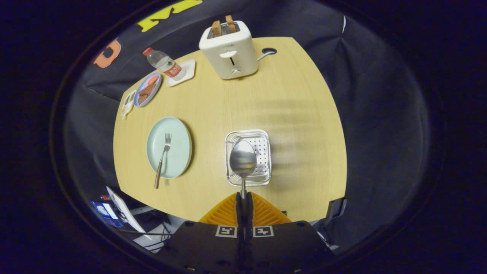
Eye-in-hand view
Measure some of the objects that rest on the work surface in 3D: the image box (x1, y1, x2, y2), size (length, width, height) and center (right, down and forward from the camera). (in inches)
1. light green plate: [146, 117, 192, 179], [8.6, 8.1, 0.6], [-9.8, 1.4, 13.2] in

